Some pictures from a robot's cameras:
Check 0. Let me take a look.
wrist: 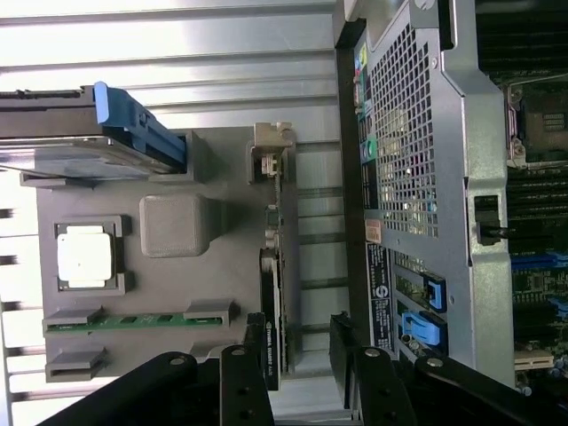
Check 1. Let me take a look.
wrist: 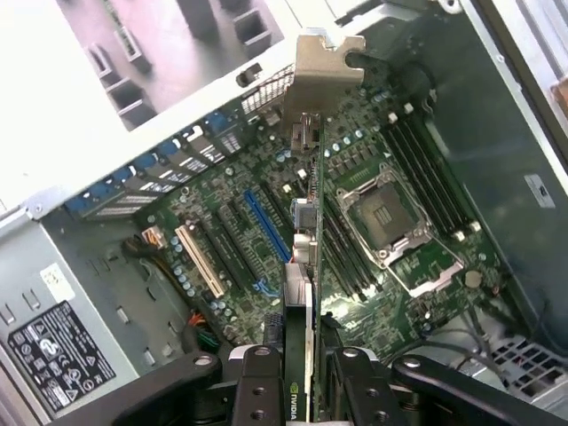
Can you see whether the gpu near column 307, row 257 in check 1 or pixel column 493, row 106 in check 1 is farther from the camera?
pixel column 493, row 106 in check 1
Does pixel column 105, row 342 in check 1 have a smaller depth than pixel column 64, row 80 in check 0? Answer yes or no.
Yes.
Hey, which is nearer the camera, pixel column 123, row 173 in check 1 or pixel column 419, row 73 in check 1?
pixel column 123, row 173 in check 1
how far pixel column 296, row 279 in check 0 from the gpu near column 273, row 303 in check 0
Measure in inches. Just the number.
3.3
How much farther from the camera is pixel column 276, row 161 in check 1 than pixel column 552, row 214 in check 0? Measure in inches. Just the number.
3.7
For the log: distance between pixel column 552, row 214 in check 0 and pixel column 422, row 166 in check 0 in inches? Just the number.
7.7
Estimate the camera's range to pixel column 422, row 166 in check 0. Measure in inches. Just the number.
6.9
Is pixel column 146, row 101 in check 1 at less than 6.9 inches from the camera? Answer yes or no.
No.
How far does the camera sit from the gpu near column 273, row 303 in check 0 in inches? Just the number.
8.8
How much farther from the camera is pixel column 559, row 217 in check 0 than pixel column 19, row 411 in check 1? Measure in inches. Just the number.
2.1
